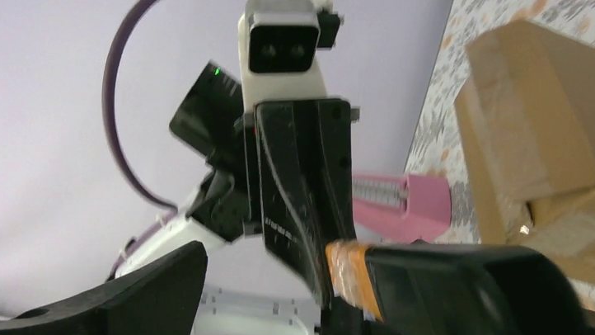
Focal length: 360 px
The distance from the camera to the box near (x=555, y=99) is 23 cm.
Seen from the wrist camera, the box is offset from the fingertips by 16 cm right.
